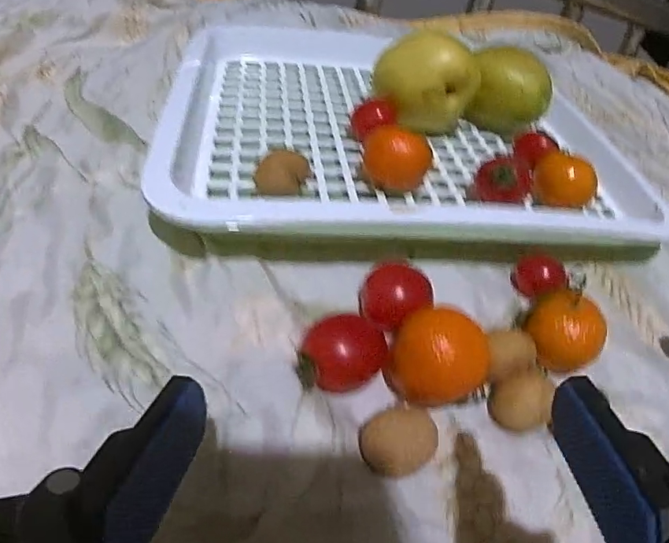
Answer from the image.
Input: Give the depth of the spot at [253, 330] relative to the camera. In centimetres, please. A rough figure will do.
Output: 19 cm
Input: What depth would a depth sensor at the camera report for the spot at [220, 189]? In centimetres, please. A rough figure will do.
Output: 25 cm
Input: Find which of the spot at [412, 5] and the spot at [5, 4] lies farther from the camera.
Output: The spot at [412, 5]
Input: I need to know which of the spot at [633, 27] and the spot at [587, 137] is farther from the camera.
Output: The spot at [633, 27]
